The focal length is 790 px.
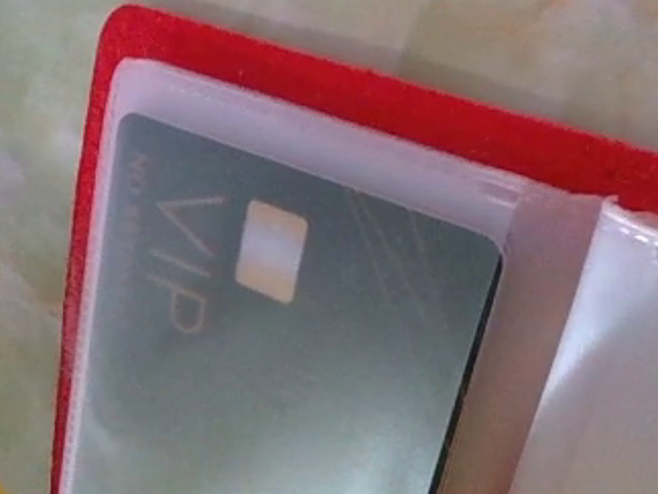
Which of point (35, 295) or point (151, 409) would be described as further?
point (35, 295)

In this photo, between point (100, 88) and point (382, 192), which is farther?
point (100, 88)

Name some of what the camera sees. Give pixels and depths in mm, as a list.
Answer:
- red card holder (346, 100): 96 mm
- grey card (277, 373): 100 mm

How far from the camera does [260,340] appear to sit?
10.0 cm

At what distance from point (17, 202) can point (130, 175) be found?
0.04 meters

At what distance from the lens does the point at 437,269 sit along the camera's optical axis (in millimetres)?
88

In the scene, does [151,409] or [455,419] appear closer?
[455,419]

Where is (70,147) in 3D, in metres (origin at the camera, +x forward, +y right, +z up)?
(0.129, -0.041, 0.016)

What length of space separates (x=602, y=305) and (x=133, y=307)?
63mm

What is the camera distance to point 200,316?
10.5 centimetres

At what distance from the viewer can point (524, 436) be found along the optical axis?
8.6 cm

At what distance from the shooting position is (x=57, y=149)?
0.428 feet

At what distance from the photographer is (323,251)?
9.4cm

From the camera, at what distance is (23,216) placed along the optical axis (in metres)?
0.14

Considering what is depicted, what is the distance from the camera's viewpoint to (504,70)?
0.09 metres

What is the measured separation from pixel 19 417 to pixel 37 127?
53 millimetres

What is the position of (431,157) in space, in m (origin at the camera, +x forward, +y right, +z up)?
(0.087, 0.011, 0.010)

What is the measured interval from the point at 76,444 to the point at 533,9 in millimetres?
89
